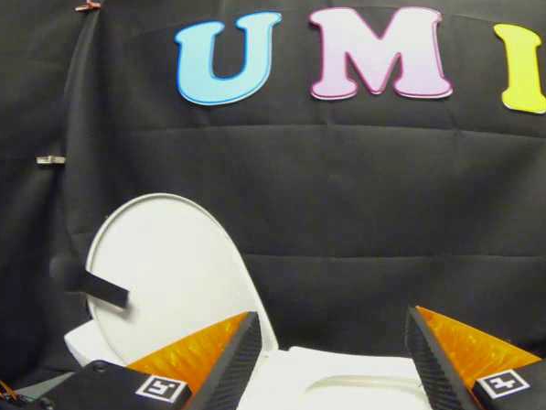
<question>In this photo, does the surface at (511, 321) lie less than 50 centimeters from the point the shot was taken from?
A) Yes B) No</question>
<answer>B)</answer>
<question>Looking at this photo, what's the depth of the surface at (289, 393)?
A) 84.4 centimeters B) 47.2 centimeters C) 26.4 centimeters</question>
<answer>B)</answer>
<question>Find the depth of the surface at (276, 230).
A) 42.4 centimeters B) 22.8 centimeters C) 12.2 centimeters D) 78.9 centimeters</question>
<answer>D)</answer>
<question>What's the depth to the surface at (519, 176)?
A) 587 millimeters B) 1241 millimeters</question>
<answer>A)</answer>
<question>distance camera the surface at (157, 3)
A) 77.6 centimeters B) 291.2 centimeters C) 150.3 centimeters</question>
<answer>A)</answer>
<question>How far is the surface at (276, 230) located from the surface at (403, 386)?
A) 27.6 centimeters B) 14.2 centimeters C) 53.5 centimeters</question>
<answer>C)</answer>
